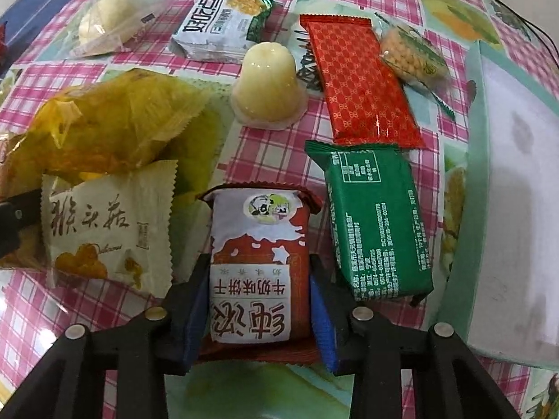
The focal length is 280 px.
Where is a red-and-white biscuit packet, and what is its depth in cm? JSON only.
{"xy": [255, 268], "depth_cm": 10.1}
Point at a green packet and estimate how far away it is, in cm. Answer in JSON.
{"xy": [377, 223], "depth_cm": 10.8}
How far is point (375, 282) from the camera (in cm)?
9.8
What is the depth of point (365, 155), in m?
0.120
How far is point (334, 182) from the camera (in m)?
0.117
